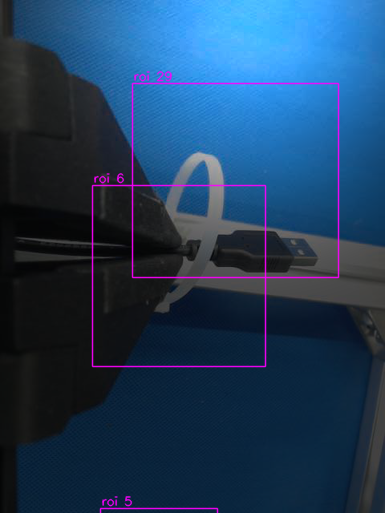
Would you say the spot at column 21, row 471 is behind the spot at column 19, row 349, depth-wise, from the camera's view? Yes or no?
yes
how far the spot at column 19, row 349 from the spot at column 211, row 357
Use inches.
~7.5 inches
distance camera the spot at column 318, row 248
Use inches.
~9.2 inches
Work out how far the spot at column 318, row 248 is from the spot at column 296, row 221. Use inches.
~1.2 inches
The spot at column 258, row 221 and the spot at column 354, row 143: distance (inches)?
~2.7 inches
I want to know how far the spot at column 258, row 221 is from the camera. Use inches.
~10.0 inches
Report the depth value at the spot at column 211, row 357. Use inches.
~9.8 inches
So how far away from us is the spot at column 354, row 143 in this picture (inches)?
~10.6 inches
